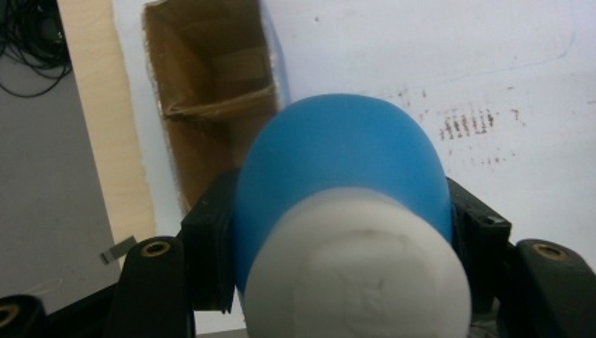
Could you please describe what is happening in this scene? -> Black gripper fingers are on either side of a rounded blue and white object close to the camera. Below it is a white surface with some brown marks, and an open cardboard box with a divider sits nearby. At the left are a pale wooden edge, a grey floor and some dark cables.
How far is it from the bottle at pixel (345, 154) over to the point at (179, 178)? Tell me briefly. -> Around 22.3 cm.
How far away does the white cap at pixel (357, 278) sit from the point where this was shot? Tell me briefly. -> Estimated at 5.7 cm.
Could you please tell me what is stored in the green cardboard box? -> The cardboard box is brown, not green.
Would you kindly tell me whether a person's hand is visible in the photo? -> No, there is no hand in view.
